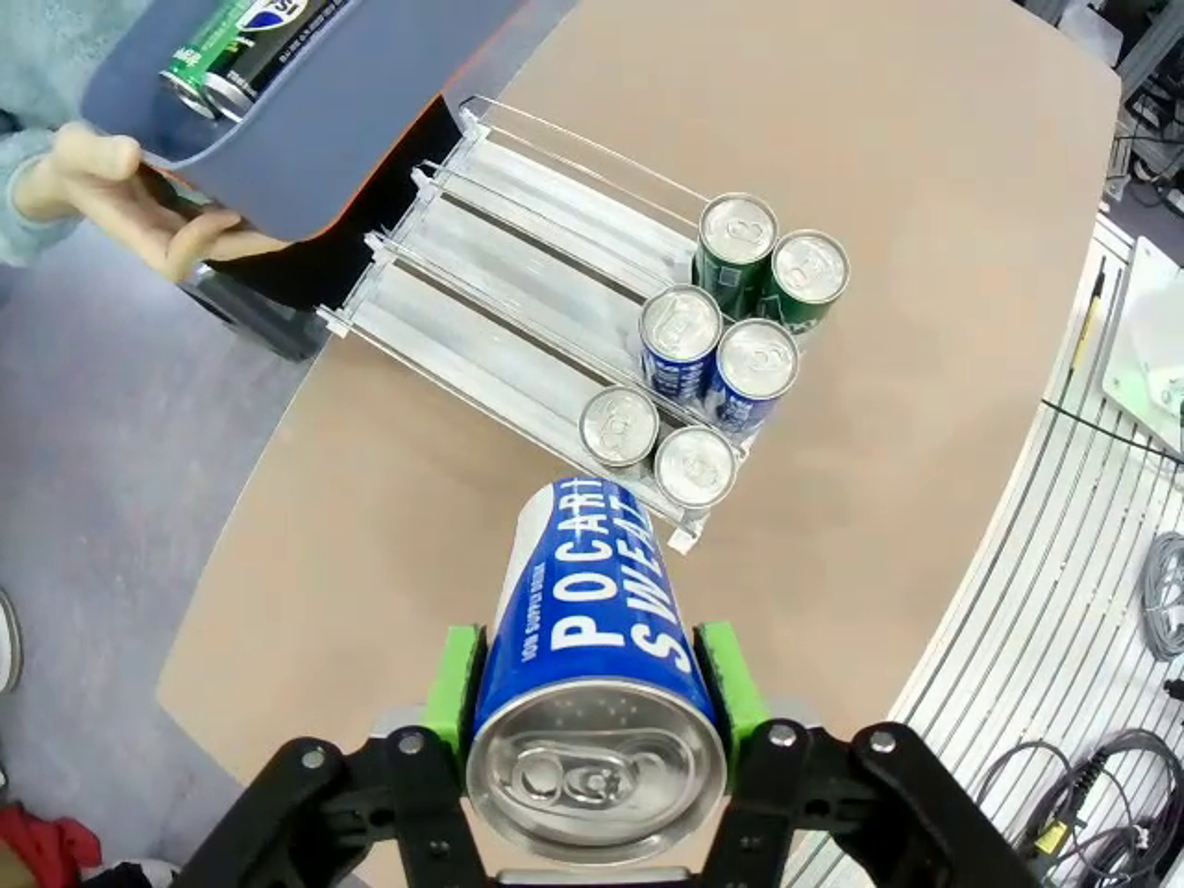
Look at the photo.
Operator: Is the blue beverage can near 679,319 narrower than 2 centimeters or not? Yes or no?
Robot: no
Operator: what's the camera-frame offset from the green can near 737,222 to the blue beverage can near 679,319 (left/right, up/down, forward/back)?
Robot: left by 4.0 centimeters, down by 6.7 centimeters and back by 0.4 centimeters
